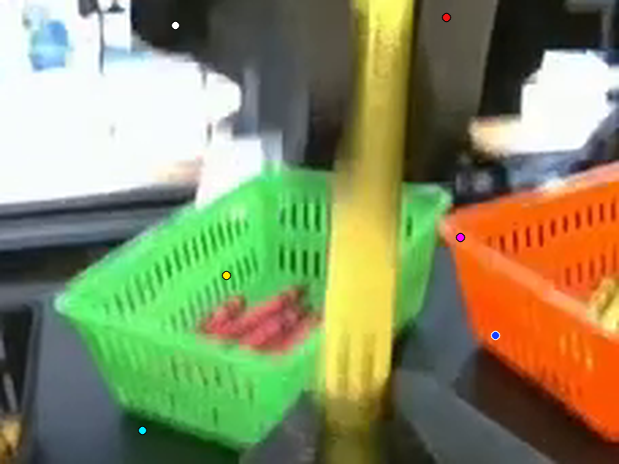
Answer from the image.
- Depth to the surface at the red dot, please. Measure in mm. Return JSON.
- {"answer_mm": 110}
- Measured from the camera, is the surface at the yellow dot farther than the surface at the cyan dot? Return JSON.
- {"answer": true}
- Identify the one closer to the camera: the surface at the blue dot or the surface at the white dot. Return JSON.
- {"answer": "surface at the white dot"}
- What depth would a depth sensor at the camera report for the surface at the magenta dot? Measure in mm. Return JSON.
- {"answer_mm": 373}
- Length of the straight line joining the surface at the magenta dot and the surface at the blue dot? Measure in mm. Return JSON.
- {"answer_mm": 45}
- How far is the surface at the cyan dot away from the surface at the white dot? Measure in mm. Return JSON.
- {"answer_mm": 249}
